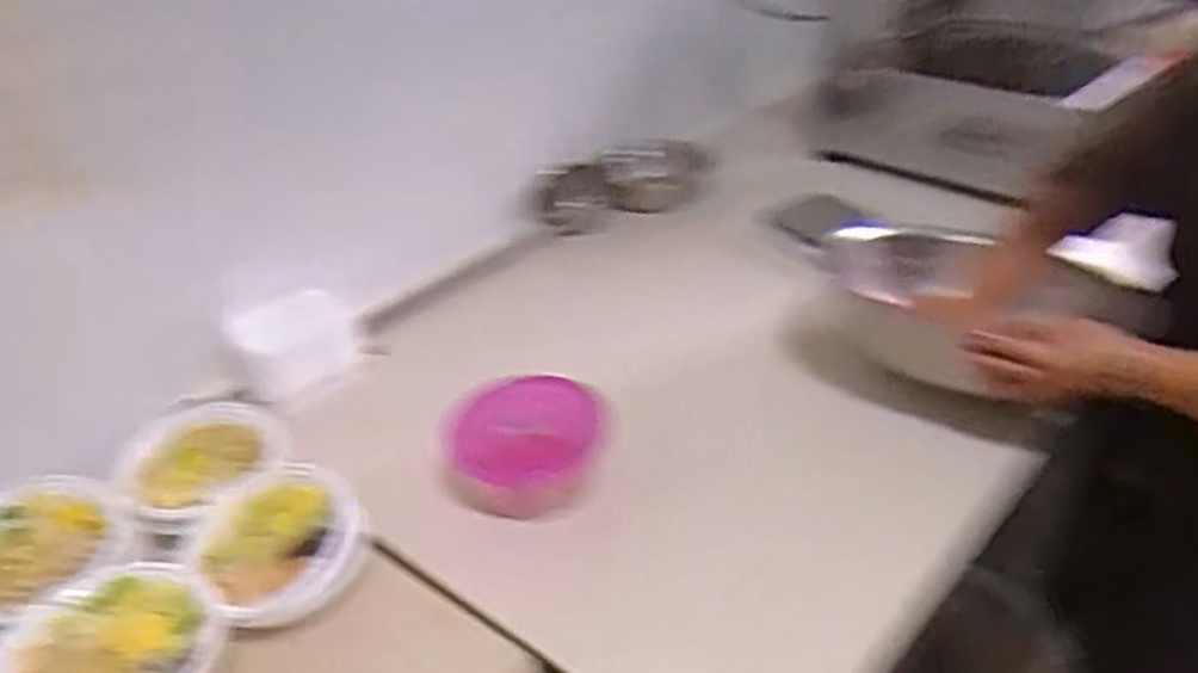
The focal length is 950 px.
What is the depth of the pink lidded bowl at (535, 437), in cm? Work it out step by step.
Edge pixels: (442, 439), (605, 439)
True span ≈ 16.3 cm
Apparent span = 605 - 442 = 163 px
Distance = focal length * true span / apparent span = 950 * 16.3 / 163 = 95.0 cm
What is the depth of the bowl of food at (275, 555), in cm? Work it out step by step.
Edge pixels: (215, 593), (351, 488)
True span ≈ 15.8 cm
Apparent span = sqrt((351 - 215)^2 + (593 - 488)^2) = 172 px
Distance = focal length * true span / apparent span = 950 * 15.8 / 172 = 87.3 cm
